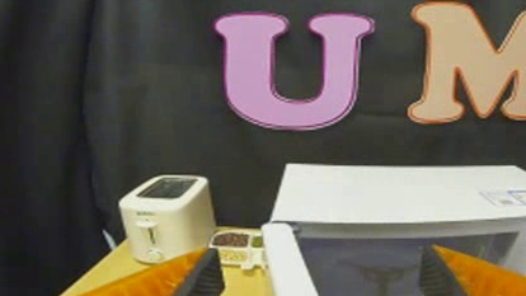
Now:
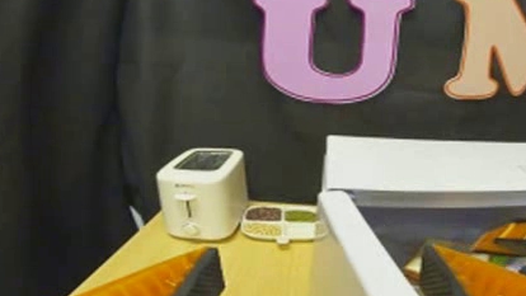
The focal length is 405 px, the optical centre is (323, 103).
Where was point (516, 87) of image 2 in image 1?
[483, 108]
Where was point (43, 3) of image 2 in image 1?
[9, 31]
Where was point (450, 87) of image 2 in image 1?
[413, 111]
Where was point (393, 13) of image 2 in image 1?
[352, 37]
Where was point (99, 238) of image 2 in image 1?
[73, 259]
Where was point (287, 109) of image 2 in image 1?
[252, 135]
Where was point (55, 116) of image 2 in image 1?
[23, 142]
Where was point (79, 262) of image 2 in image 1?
[52, 282]
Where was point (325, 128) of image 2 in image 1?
[288, 155]
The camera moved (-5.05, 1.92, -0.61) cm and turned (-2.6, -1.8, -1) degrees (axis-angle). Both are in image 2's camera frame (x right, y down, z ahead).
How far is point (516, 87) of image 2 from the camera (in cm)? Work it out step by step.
Match in image 1: (483, 108)
Lens distortion: too large to triangulate
Depth ≈ 74.8 cm
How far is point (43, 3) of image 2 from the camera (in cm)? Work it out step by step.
Match in image 1: (9, 31)
Lens distortion: too large to triangulate
Depth ≈ 60.3 cm
